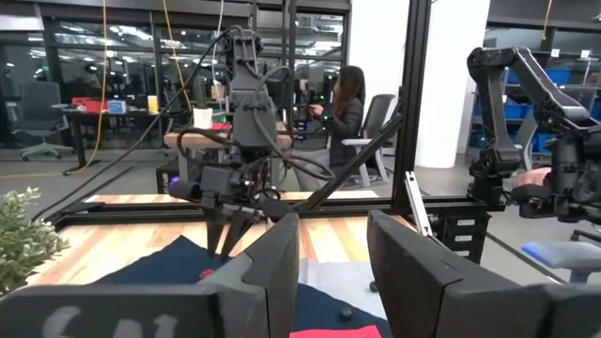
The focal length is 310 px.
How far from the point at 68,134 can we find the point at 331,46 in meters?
3.710

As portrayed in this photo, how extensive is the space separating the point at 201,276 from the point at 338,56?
4518mm

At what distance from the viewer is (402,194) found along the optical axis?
2.326ft

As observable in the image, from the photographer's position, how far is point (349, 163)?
68.3cm

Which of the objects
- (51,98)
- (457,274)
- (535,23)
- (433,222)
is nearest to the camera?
(457,274)

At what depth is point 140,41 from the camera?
384.0 cm

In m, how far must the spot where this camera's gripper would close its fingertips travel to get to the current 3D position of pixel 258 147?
0.322

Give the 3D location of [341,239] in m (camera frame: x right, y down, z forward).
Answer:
(0.073, 0.132, 0.594)

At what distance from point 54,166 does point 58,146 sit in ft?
0.844

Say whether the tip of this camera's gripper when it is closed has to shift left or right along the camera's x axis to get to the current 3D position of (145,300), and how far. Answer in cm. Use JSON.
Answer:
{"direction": "left", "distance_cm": 2.9}

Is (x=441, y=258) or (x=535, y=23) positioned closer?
(x=441, y=258)

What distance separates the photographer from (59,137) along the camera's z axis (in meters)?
3.765

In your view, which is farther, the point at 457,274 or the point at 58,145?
the point at 58,145

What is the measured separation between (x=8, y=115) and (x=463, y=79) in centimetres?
564.5

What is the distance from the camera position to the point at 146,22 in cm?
380.5

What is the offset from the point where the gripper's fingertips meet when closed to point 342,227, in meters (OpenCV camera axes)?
(0.072, 0.100, 0.542)

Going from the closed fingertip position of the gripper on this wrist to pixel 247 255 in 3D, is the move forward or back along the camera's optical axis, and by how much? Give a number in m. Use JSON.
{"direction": "back", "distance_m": 0.038}

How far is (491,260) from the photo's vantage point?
2123mm

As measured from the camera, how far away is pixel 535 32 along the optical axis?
14.721ft

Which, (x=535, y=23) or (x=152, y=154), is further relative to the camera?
(x=535, y=23)

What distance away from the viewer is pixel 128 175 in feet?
11.197

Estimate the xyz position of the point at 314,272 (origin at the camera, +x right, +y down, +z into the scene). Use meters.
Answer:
(0.016, 0.159, 0.480)

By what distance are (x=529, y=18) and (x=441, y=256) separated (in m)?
5.920

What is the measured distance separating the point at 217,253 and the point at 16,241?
264 millimetres

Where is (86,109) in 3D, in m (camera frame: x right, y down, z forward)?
(-2.487, -0.719, 3.449)

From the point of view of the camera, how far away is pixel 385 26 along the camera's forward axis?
163.96 inches

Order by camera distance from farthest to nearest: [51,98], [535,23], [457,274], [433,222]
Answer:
[535,23]
[51,98]
[433,222]
[457,274]
